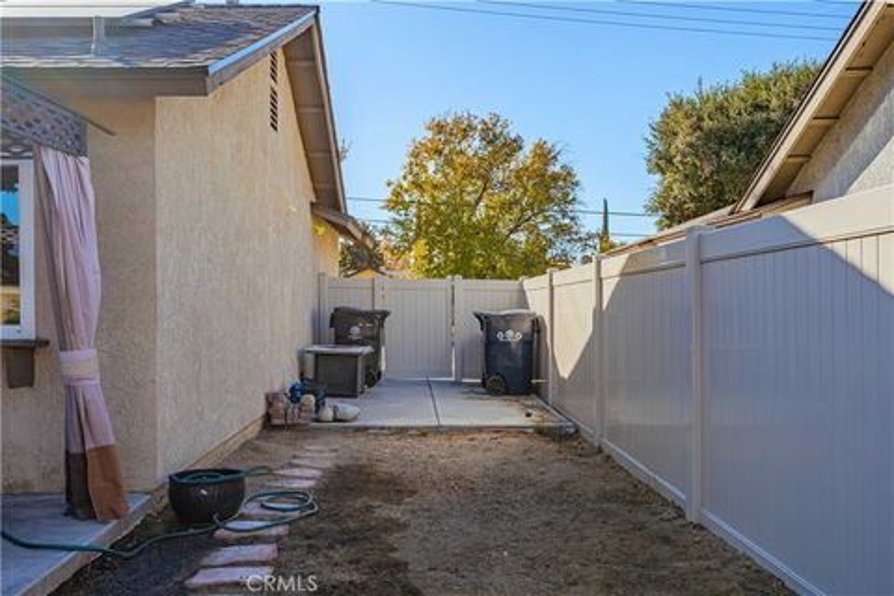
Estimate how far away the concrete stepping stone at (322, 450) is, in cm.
802.3
